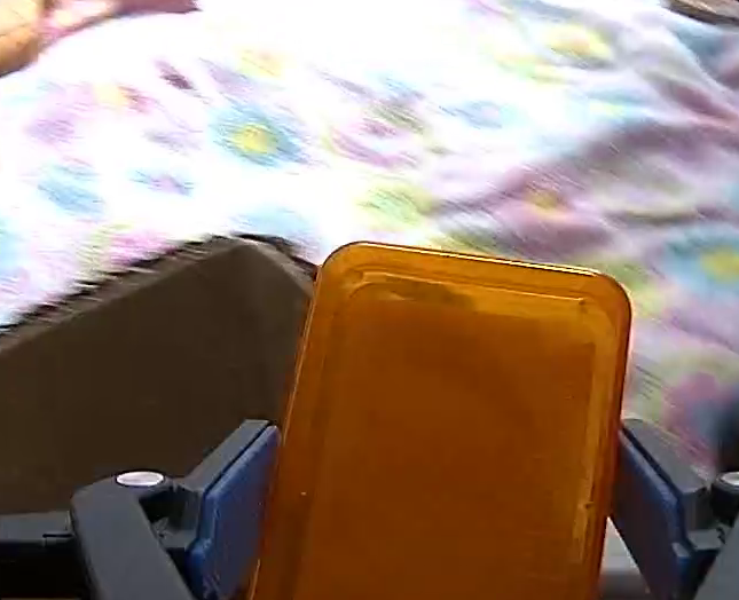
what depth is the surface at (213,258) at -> It's roughly 0.292m from the lens.
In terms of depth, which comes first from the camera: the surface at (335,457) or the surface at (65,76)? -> The surface at (335,457) is closer to the camera.
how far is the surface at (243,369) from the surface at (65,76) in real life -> Approximately 0.343m.
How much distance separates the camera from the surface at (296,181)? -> 0.519m from the camera.
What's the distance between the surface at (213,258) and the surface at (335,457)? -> 0.171m
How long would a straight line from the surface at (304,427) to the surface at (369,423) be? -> 0.010m or so.
